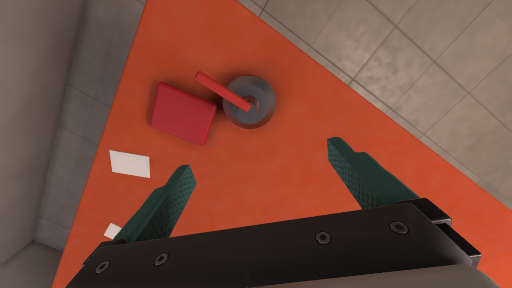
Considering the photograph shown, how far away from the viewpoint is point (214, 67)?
1.171 feet

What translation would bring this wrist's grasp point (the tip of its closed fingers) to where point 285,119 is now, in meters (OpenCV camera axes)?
(0.061, -0.067, 0.243)

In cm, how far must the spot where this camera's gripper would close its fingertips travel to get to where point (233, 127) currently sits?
26.2

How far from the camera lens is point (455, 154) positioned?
1.209 meters

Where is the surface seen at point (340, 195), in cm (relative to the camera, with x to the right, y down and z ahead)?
(21.3, 13.0, 47.1)

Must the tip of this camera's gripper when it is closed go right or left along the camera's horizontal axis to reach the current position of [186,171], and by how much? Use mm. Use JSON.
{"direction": "left", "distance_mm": 56}

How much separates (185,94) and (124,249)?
0.334 meters

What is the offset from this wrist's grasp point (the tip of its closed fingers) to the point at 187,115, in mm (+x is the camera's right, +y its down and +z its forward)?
(-139, -72, 223)

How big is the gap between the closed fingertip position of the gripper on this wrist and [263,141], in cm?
26.5

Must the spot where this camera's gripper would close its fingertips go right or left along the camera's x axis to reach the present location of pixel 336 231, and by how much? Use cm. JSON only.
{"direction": "right", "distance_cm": 2.2}

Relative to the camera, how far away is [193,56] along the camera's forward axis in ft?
1.148

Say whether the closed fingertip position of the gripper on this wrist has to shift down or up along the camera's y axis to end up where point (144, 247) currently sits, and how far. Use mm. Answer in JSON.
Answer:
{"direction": "down", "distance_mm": 21}

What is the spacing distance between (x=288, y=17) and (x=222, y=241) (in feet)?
3.623

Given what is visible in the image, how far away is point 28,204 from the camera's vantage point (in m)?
1.317

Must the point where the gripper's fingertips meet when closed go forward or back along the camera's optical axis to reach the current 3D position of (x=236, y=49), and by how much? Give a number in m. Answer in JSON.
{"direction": "forward", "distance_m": 0.192}

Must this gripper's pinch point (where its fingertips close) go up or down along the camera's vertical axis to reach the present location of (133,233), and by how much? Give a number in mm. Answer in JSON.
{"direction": "down", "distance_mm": 29}

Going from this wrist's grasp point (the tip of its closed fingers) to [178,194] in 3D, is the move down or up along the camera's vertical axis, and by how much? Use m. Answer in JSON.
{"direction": "down", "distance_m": 0.020}

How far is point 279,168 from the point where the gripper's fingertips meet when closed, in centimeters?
29.9

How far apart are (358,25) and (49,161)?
2.082 meters

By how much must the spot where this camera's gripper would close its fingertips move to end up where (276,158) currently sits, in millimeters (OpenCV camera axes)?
(46, 19, 281)
